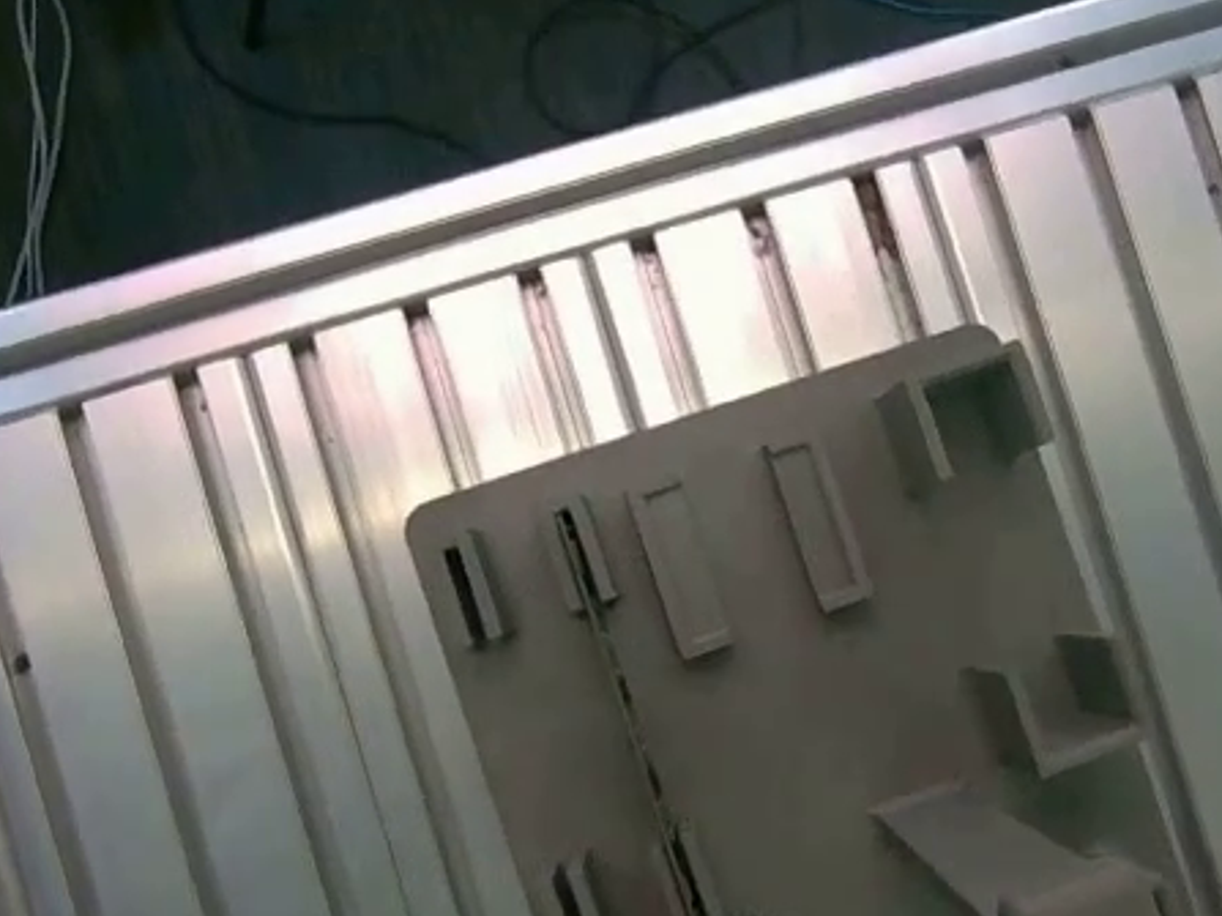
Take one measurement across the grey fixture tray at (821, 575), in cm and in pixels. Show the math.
Actual size ≈ 19.9 cm
Edges: (511, 845), (1114, 648)
Size in pixels = √((1114 − 511)² + (845 − 648)²) = 634 px
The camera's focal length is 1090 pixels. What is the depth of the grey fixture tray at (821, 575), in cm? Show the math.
Depth = focal length × actual size ÷ size in pixels = 1090 × 19.9 ÷ 634 = 34.2 cm
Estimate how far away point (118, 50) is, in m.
1.184
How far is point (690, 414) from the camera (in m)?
0.358
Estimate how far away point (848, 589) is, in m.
0.346
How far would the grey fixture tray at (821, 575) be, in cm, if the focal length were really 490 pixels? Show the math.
Depth = focal length × actual size ÷ size in pixels = 490 × 19.9 ÷ 634 = 15.4 cm
